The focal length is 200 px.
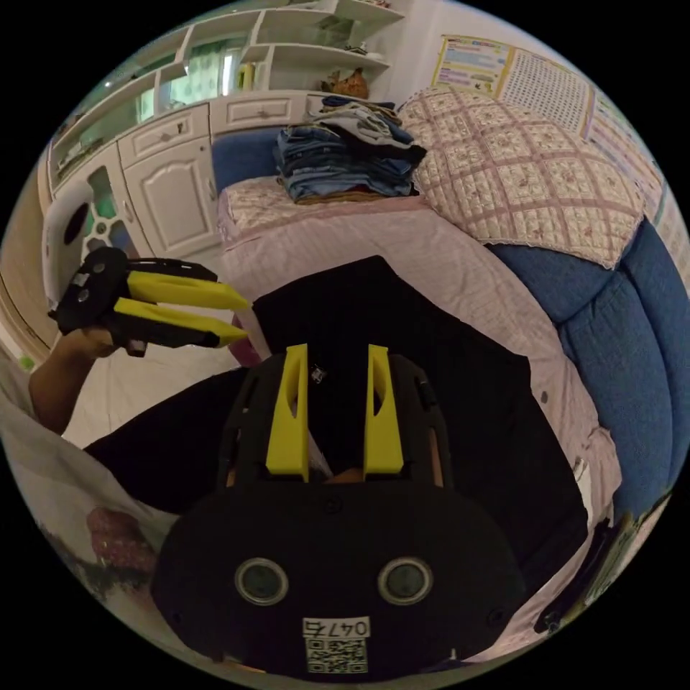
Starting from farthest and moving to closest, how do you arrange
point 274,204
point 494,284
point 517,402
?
point 274,204 > point 494,284 > point 517,402

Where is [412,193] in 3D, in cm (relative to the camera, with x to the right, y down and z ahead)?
(37.0, -91.1, 92.3)

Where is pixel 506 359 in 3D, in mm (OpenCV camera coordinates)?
(458, 19, 482)

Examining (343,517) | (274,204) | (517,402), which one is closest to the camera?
(343,517)

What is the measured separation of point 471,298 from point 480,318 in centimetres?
8.3

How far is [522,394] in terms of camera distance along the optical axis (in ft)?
1.40

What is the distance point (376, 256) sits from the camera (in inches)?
24.92

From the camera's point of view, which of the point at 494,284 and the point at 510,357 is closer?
the point at 510,357

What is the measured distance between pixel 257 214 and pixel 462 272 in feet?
3.17

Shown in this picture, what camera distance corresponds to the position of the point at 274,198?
0.88 meters

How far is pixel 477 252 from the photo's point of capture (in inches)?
29.81

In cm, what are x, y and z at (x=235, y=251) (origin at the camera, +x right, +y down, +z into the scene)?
(-44.7, -40.1, 67.5)

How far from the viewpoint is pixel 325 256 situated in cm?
65.3

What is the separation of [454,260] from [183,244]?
2562 mm

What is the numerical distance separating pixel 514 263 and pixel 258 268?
1.09 meters

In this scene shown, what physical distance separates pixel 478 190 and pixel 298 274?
3.073 feet

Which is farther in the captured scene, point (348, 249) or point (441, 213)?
point (441, 213)

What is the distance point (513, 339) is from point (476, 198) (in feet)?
2.32

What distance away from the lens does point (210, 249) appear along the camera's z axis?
1.83 meters

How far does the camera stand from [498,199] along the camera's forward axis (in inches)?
23.71

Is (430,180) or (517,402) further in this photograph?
(430,180)

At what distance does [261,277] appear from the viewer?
596 millimetres

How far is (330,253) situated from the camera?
0.67m
